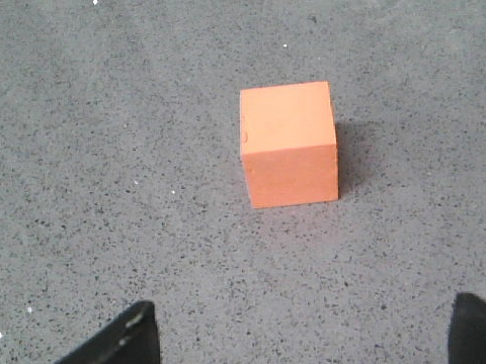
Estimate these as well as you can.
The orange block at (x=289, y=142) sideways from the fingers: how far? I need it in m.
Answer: left 0.013
